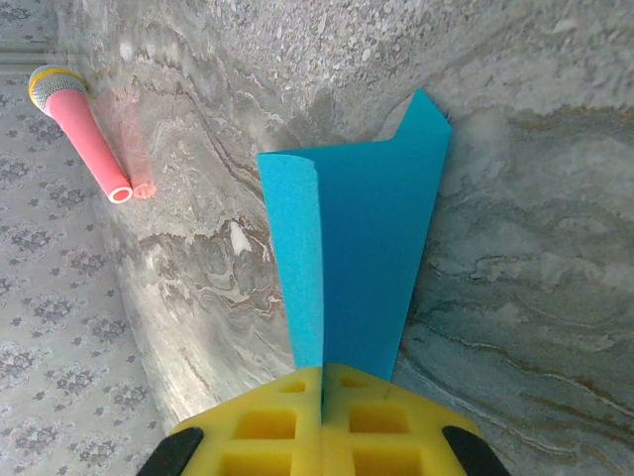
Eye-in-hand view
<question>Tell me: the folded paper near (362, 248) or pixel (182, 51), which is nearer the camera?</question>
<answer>The folded paper near (362, 248) is closer.</answer>
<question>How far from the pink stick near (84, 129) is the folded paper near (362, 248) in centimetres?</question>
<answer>Roughly 38.5 centimeters in a straight line.</answer>
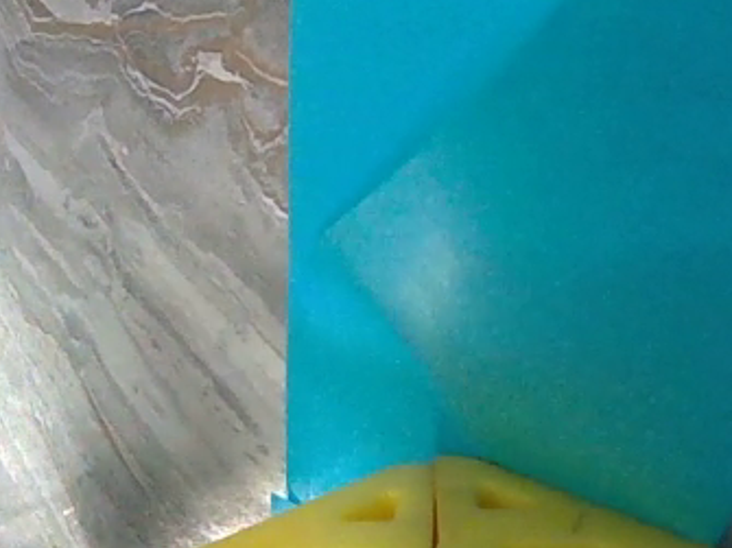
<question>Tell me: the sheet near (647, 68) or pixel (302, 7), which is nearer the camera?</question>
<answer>The sheet near (647, 68) is closer.</answer>
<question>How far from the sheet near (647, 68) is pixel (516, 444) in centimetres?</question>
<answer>Roughly 4.1 centimeters in a straight line.</answer>
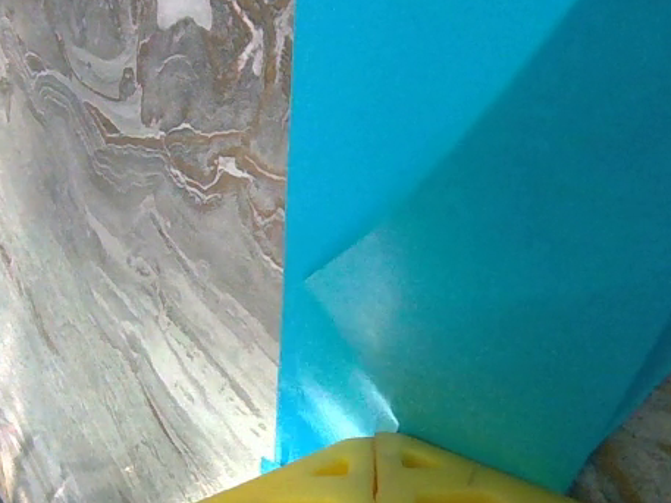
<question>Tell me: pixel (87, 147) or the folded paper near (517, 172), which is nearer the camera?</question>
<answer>The folded paper near (517, 172) is closer.</answer>
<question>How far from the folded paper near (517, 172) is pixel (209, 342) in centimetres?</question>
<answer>Roughly 8.9 centimeters in a straight line.</answer>
